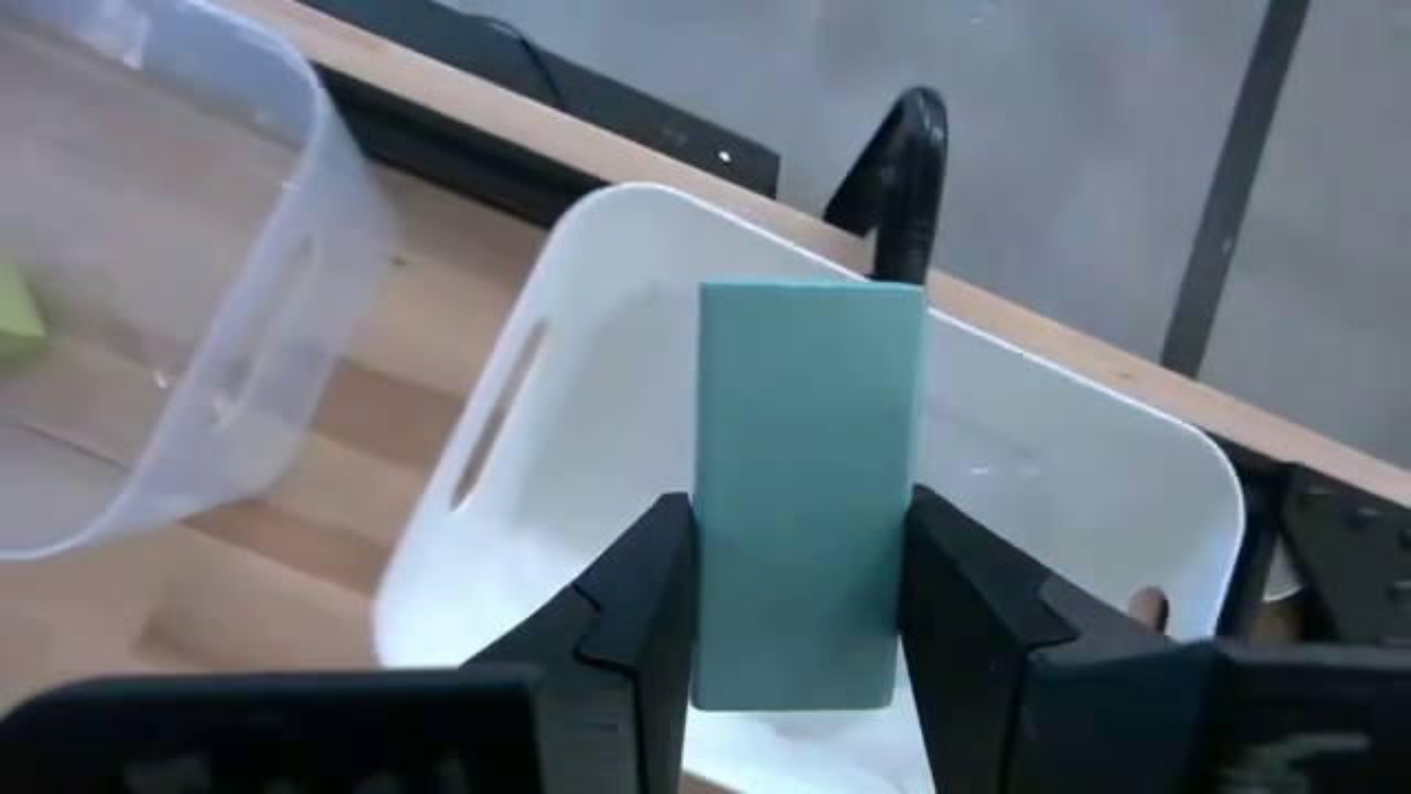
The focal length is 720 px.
Input: How long is the teal block at <810, 345>, as best you can tell?
Output: My estimate is 2.2 in.
Input: Can the hand, opened 0.67 in, get around the teal block at <810, 345>? True or false?
Output: false
Input: What's nearer the camera in this picture, the teal block at <810, 345> or the white bin at <199, 219>?
Output: That's the teal block.
